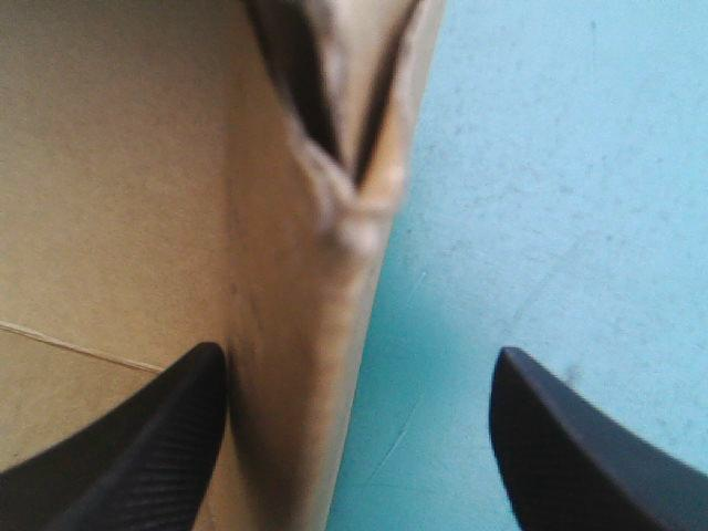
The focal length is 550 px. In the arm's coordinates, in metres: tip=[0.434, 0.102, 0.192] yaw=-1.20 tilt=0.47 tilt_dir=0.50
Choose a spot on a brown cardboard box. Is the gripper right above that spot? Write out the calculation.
Brown cardboard box: pixel (183, 209)
Spot straight below the gripper: (370, 342)
Offset right in the picture ≈ -0.074 m
Offset up in the picture ≈ 0.052 m
Picture right, in the arm's axes = (cos(yaw), sin(yaw)) = (cos(-1.20), sin(-1.20)) = (0.362, -0.932)
Picture up, in the arm's axes = (-sin(yaw), cos(yaw)) = (0.932, 0.362)
Move = offset right × picture right + offset up × picture up = -0.074 × (0.362, -0.932) + 0.052 × (0.932, 0.362) = (0.022, 0.088) m
Target = tip + move = (0.434, 0.102) + (0.022, 0.088) = (0.456, 0.190) m
Length of the move = √(0.022² + 0.088²) = 0.091 m
Lined up (within 0.02 m)? 0.091 ≥ 0.02, so no
